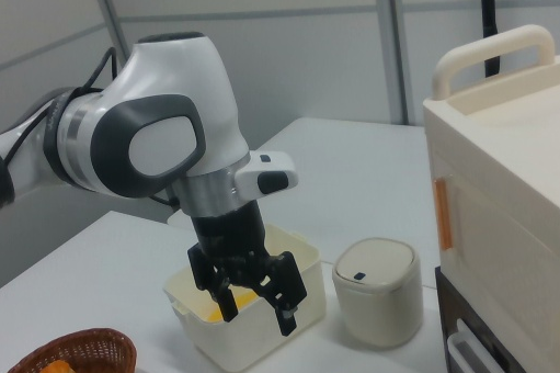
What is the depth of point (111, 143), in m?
0.577
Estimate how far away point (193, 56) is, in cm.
62.2
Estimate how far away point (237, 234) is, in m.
0.705
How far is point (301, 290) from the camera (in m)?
0.736
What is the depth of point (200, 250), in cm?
78.9
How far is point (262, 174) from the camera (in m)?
0.685
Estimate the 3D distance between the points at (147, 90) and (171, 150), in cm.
5.8
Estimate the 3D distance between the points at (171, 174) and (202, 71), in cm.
10.3
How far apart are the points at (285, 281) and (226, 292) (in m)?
0.123
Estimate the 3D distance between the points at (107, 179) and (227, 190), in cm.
13.1
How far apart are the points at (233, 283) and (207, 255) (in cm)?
6.0
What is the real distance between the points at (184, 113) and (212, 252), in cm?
17.2
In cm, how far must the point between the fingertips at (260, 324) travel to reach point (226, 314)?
4.6
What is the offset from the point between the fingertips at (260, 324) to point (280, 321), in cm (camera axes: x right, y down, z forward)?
2.4, -0.8, -4.5
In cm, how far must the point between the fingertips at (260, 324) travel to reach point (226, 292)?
5.7
